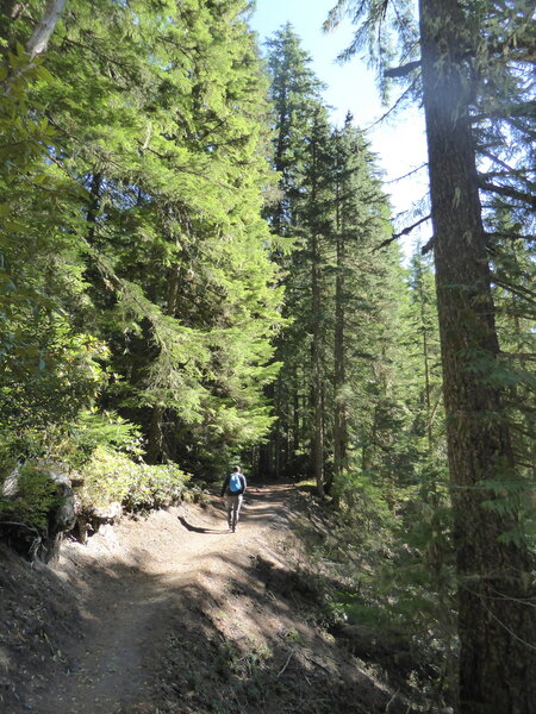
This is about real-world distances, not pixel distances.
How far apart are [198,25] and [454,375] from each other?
33.6 feet

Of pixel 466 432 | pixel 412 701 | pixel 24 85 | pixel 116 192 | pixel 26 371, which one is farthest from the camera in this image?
pixel 116 192

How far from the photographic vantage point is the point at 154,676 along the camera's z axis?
4.87 meters

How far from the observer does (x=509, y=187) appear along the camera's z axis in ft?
19.3

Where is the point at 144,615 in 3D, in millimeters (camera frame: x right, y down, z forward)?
(-1801, 3784, 6203)

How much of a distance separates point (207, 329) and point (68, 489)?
25.0ft

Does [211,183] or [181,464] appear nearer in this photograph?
[211,183]

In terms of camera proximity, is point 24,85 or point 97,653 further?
point 97,653

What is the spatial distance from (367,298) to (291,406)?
12.5 metres

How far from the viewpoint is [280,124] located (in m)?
28.1

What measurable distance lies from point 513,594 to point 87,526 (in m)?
6.73

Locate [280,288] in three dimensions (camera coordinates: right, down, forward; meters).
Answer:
(0.50, -2.74, 17.00)

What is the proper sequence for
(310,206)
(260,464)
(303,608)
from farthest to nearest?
(260,464), (310,206), (303,608)

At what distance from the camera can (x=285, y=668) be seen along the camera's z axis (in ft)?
21.5

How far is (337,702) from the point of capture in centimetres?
650

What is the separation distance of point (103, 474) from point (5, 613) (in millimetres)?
3690

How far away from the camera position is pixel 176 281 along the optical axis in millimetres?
13117

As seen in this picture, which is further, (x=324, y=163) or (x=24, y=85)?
(x=324, y=163)

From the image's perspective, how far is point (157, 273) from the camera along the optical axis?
533 inches

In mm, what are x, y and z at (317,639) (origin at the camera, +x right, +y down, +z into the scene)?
(936, 5355, 8039)

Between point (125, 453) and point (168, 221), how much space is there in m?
5.39

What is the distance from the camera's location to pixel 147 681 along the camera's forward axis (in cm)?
476

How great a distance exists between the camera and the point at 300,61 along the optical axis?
2897 centimetres
